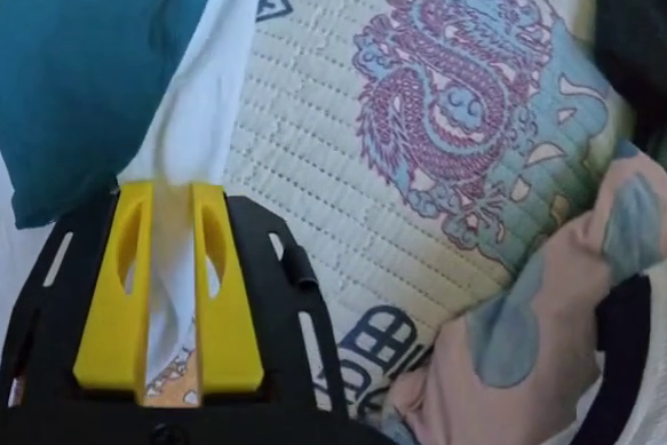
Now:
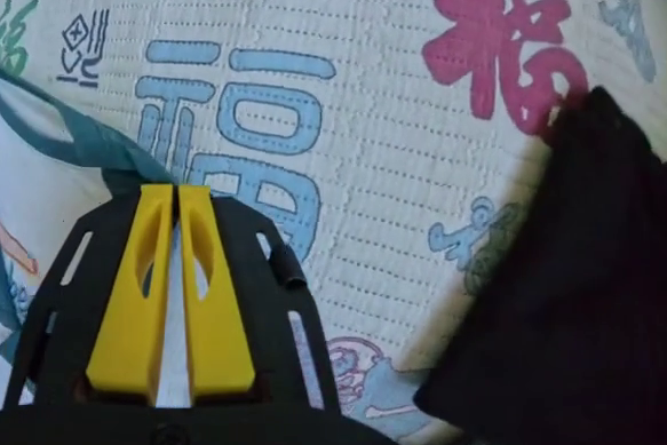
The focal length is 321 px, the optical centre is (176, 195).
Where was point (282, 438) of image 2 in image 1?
on the gripper
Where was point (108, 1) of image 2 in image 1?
out of view
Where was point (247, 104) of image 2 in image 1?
out of view
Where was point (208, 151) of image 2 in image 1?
out of view
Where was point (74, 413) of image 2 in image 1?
on the gripper
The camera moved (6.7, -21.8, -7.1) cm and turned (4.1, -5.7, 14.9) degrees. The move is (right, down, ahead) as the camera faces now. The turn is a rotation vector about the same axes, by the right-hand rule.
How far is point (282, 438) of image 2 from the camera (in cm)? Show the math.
In image 1: it moves with the camera, so can't triangulate
Depth ≈ 4.4 cm
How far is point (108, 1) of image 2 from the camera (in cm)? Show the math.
In image 1: out of view, so can't triangulate
Depth ≈ 19.6 cm
